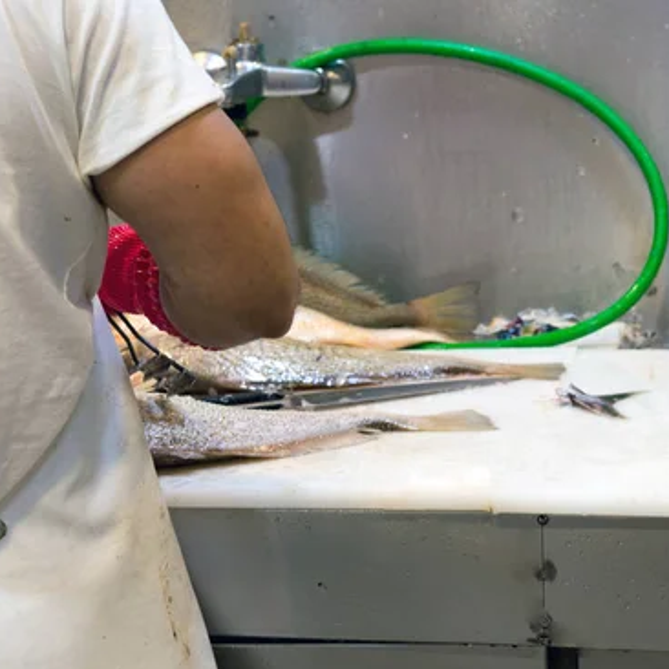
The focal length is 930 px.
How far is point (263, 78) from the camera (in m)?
1.464
